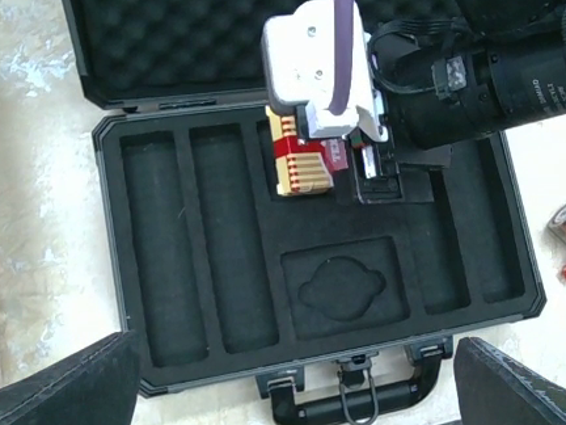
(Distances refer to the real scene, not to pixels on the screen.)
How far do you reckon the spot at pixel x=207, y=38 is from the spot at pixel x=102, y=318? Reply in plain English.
That's roughly 233 mm.

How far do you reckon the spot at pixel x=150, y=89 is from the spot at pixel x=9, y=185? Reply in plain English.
That's roughly 139 mm.

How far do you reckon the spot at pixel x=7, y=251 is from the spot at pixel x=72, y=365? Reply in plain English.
That's roughly 384 mm.

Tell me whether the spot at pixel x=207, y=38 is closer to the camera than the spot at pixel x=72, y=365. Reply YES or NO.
NO.

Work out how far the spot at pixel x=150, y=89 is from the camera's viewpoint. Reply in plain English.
About 450 mm from the camera.

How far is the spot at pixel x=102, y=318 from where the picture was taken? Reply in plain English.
Somewhere near 455 mm.

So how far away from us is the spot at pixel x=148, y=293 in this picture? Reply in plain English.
Roughly 430 mm.

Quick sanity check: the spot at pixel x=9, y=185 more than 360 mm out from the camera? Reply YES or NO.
YES.

